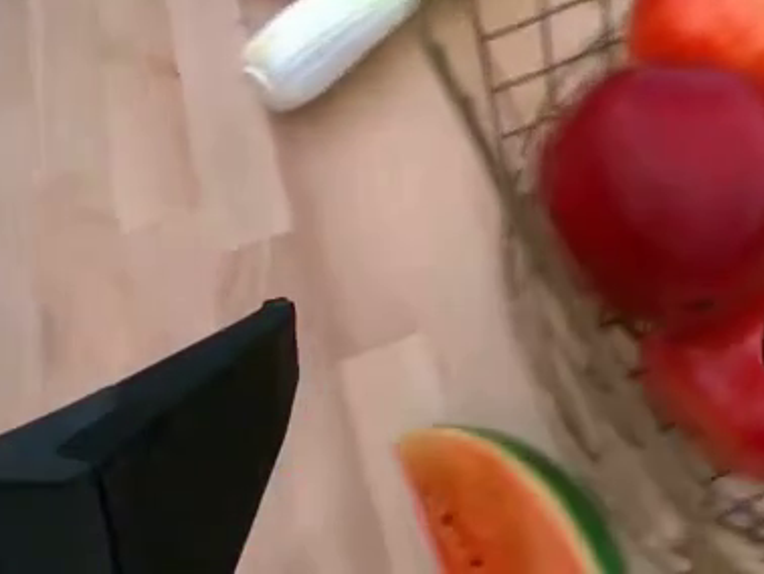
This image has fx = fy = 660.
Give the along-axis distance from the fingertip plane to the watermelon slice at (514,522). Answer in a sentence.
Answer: Moving straight along its axis, the tool tip reaches the level of the watermelon slice at (514,522) after 9.3cm.
